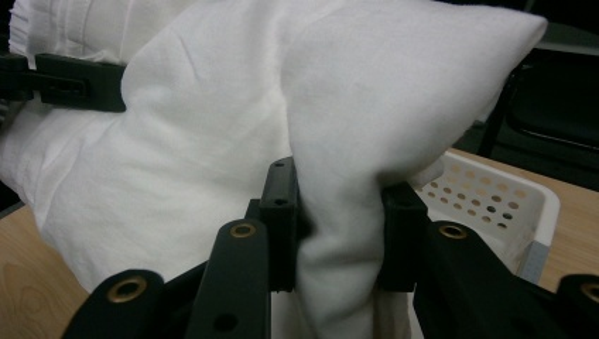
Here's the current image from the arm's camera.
Estimate the distance between the camera and the spot at x=164, y=249. Answer in a sentence.

Looking through the camera, the spot at x=164, y=249 is about 9.8 cm away.

what depth is the spot at x=301, y=113 at
Answer in a sentence.

Measured from the camera, the spot at x=301, y=113 is 9.4 cm away.

checking depth order, the spot at x=21, y=78 or the spot at x=187, y=301 nearer the camera? Answer in a sentence.

Of the spot at x=21, y=78 and the spot at x=187, y=301, the lower depth value goes to the spot at x=187, y=301.

How far into the scene is the spot at x=530, y=153, counting from the camera? Answer in a sentence.

The z-distance from the camera to the spot at x=530, y=153 is 118.7 cm.

